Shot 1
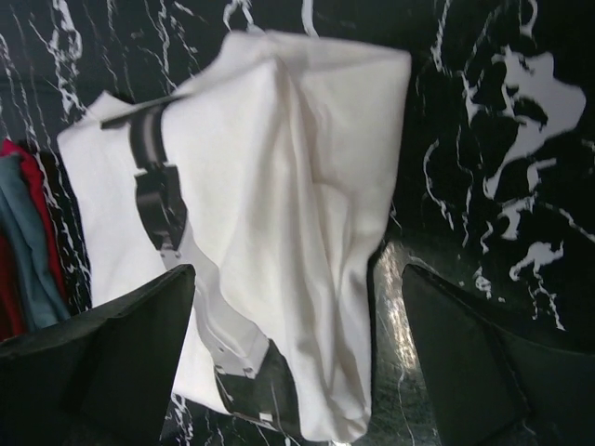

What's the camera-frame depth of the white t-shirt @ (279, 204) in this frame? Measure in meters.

0.184

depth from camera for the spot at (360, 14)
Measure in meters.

0.170

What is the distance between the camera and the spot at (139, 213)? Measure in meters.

0.248

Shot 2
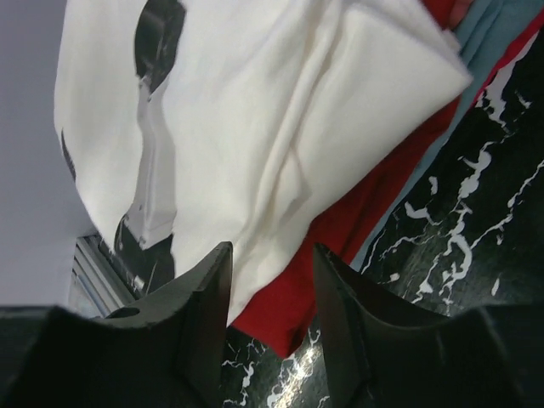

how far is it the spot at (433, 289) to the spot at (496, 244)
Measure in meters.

0.047

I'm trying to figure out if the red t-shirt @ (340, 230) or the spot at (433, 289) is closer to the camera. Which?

red t-shirt @ (340, 230)

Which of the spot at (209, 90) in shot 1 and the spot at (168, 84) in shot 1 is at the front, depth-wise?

spot at (209, 90) in shot 1

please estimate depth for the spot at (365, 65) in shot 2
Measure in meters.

0.115

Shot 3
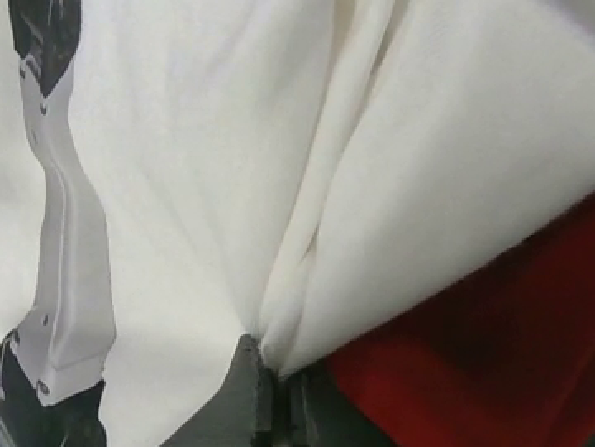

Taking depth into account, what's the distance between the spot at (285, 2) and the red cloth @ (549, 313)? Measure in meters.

0.072

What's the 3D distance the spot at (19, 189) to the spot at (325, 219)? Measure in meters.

0.136

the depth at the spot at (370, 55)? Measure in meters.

0.103

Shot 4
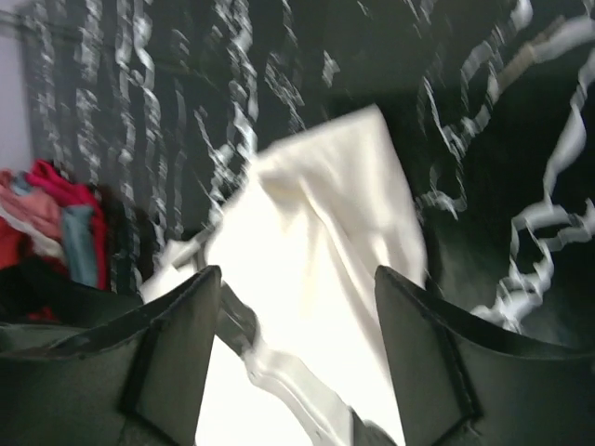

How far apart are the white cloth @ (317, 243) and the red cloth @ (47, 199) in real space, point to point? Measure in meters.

0.410

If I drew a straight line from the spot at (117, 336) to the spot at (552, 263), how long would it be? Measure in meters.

0.172

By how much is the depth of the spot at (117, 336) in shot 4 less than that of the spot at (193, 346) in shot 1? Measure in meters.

0.160

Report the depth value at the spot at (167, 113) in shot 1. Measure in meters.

0.204

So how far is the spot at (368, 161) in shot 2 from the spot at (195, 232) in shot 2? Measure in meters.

0.099

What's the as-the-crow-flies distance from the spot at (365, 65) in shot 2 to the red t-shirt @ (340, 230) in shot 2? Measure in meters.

0.081

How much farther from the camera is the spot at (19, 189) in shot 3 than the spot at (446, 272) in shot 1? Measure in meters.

0.033

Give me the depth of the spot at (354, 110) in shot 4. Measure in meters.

0.210

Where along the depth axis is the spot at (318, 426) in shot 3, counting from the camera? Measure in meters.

0.089

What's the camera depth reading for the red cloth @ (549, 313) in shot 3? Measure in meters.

0.119

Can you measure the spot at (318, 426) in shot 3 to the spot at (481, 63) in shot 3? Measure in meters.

0.057

